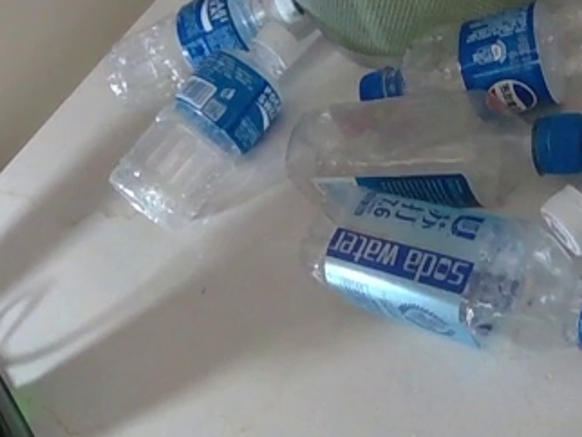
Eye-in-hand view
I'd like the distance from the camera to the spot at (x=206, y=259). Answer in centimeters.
About 47.9cm.
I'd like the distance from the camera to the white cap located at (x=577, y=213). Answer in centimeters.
About 32.0cm.
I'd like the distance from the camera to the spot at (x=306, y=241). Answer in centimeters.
About 37.4cm.
